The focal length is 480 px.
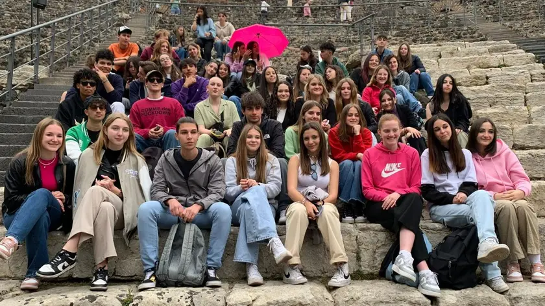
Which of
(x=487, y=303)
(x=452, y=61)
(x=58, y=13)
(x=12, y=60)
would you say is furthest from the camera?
(x=58, y=13)

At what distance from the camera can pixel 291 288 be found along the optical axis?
332 cm

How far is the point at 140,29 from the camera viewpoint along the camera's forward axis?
39.2ft

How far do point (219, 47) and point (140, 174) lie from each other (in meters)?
6.48

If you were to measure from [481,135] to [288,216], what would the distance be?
73.2 inches

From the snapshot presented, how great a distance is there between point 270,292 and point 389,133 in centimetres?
165

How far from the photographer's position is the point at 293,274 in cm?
347

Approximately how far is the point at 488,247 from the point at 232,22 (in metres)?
12.7

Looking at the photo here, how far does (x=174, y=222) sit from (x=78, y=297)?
0.83 metres

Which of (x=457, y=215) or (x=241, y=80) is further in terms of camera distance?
(x=241, y=80)

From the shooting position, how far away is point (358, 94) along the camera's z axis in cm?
580

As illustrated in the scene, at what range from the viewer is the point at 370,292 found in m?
3.26

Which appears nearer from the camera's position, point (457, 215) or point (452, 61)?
point (457, 215)

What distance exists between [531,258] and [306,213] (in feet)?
5.65

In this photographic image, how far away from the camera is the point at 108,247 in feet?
11.1

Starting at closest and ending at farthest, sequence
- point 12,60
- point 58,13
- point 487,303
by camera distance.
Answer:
point 487,303, point 12,60, point 58,13

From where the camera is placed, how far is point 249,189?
379 cm

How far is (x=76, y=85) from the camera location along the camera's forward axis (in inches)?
196

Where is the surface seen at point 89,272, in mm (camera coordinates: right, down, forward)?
(-1385, 904, 3654)

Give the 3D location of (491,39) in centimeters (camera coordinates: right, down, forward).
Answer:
(469, -244, 1036)

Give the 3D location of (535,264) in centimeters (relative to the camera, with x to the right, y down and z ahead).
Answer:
(195, 83, 358)

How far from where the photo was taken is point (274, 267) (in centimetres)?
374

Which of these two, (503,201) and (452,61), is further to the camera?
(452,61)
